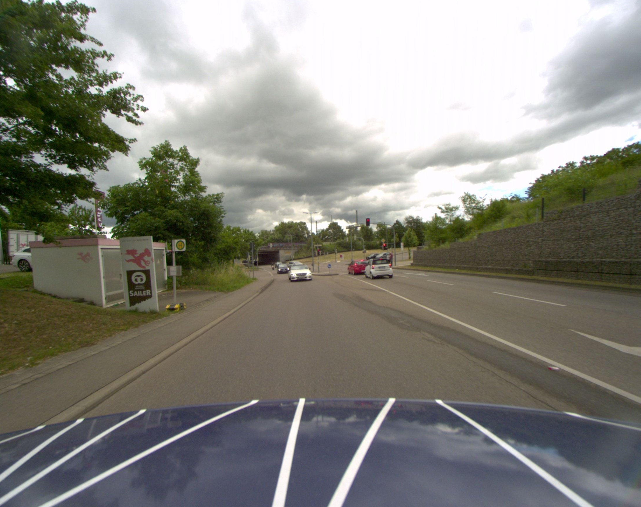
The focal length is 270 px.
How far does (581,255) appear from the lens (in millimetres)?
12400

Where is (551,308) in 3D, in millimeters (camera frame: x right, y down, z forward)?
(6819, 1646, 8345)

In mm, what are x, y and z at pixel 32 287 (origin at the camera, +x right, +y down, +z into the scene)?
(-10770, 1268, 9127)

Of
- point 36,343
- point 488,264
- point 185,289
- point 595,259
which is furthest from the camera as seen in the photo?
point 488,264

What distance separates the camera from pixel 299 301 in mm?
11523

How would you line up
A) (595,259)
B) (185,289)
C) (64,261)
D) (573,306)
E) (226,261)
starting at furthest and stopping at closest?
(226,261) > (185,289) > (595,259) > (64,261) > (573,306)

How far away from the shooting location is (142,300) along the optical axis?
25.7 feet

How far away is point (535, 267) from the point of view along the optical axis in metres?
14.6

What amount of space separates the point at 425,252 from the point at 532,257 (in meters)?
14.8

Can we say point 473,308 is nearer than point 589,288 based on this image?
Yes

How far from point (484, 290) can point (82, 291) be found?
54.0ft

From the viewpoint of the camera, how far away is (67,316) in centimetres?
626

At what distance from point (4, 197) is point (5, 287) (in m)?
6.49

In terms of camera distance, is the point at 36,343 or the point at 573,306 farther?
the point at 573,306

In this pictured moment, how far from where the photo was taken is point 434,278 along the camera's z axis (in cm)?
1907

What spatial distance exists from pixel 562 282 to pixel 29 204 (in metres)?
18.8

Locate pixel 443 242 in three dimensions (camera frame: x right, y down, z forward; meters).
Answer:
(13.74, -1.17, 31.35)

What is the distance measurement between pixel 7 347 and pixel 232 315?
513cm

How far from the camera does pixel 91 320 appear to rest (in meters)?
6.58

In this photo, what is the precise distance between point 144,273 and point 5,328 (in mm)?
3252

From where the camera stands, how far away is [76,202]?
657 centimetres

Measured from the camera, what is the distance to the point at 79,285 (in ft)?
30.5

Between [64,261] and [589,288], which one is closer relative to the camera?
[64,261]
